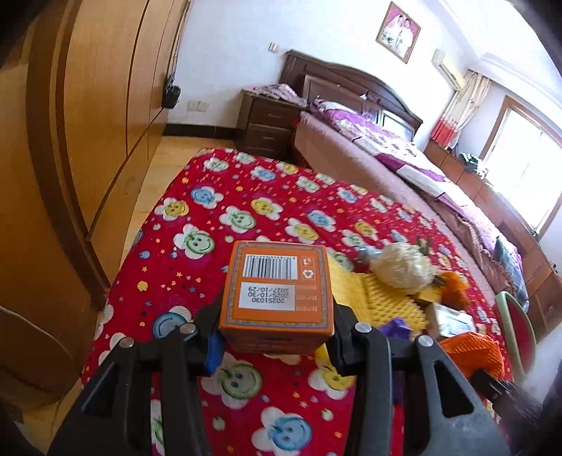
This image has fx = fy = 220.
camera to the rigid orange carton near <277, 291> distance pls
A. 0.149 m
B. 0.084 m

B

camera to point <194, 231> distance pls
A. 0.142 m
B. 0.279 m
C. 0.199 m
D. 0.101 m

C

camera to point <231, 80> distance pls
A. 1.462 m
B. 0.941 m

A

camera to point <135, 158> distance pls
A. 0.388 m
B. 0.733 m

B

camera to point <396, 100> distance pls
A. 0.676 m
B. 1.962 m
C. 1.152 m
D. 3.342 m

B

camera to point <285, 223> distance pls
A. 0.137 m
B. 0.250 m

B

